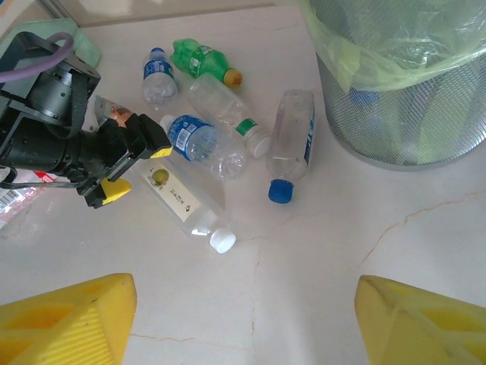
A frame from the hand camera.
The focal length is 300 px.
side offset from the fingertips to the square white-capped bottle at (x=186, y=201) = 3.0 in left
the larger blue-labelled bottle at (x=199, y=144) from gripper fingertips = 14.4 in
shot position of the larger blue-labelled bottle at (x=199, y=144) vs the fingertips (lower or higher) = higher
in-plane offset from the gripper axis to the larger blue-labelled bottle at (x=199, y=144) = 2.7 in left / 3.0 in down
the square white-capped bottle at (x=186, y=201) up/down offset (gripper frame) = 5.0 in down
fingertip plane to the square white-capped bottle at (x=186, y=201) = 10.7 in
